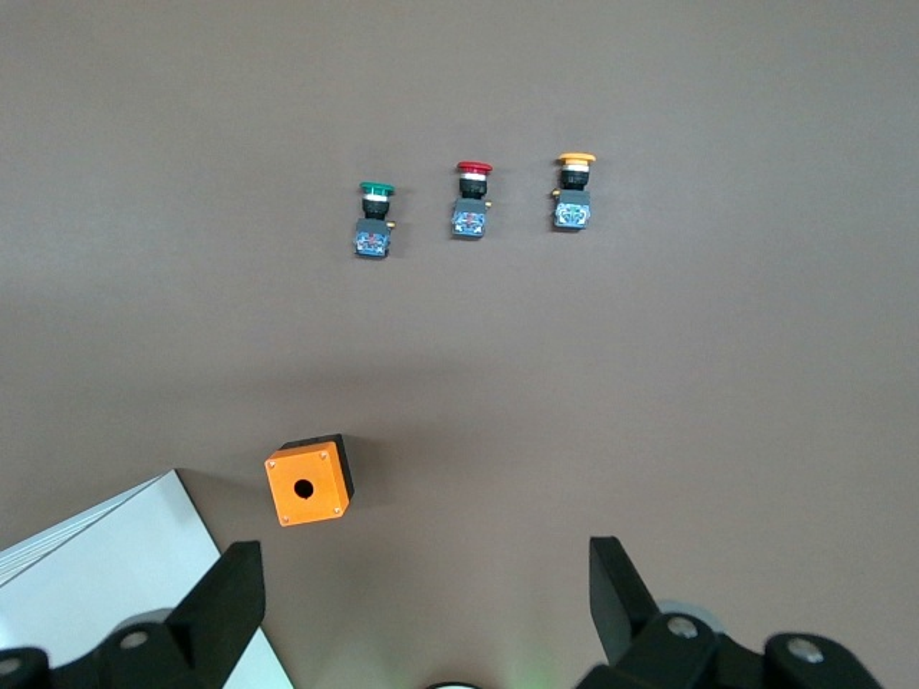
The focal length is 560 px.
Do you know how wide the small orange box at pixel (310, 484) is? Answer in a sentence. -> I'd estimate 0.087 m.
